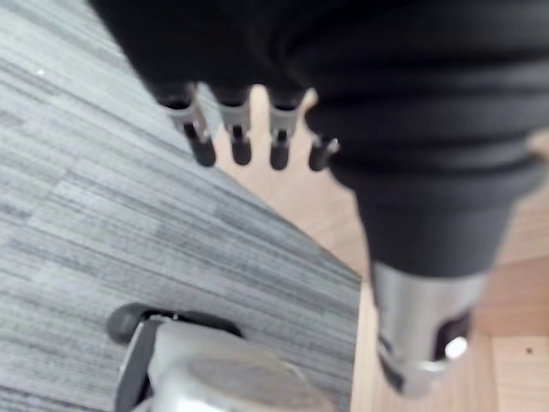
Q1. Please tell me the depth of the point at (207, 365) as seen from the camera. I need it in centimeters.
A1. 10.8 centimeters

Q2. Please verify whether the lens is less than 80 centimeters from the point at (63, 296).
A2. Yes

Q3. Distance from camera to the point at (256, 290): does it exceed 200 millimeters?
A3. Yes

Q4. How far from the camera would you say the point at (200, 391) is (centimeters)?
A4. 8.7 centimeters

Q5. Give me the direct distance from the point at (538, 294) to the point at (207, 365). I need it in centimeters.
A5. 48.3 centimeters

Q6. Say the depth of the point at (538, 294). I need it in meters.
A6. 0.369 meters

